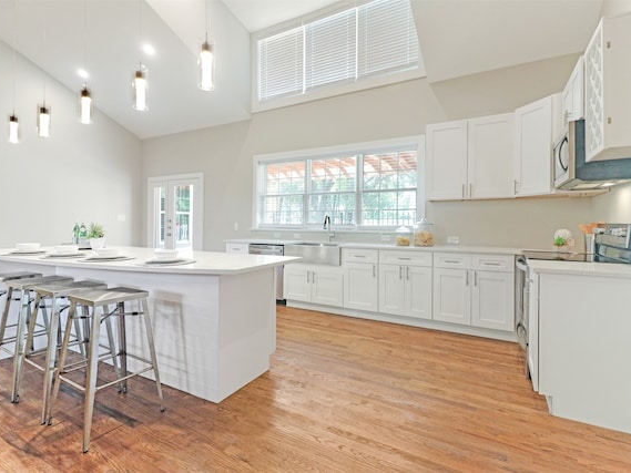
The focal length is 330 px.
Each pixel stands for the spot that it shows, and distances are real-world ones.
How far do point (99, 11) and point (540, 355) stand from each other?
625cm

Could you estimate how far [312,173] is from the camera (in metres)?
5.14

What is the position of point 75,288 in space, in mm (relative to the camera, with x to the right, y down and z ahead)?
(-1512, 330, 2135)

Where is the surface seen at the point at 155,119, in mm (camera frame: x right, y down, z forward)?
(-3002, -2212, 6337)

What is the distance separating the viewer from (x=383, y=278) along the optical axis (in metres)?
3.87

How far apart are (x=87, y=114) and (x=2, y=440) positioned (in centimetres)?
235

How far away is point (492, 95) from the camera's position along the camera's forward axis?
3.76m

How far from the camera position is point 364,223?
186 inches

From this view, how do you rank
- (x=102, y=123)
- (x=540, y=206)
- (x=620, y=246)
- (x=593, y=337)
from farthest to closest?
(x=102, y=123)
(x=540, y=206)
(x=620, y=246)
(x=593, y=337)

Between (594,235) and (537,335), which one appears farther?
(594,235)

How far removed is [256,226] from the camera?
5.64 metres

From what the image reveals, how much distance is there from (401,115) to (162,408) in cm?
403

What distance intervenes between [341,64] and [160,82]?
2.89 m

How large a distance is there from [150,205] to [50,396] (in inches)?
217

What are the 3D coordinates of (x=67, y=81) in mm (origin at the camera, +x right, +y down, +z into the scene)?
(-4248, -2656, 5786)

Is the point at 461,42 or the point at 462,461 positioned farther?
the point at 461,42

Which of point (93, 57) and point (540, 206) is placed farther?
point (93, 57)

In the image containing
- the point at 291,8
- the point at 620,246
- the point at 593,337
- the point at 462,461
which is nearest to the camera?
the point at 462,461

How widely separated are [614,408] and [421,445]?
113 centimetres

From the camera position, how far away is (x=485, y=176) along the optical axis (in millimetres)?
3578

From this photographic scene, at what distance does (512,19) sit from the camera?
3252mm

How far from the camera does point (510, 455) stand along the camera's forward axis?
162cm

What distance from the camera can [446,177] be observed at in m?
3.78
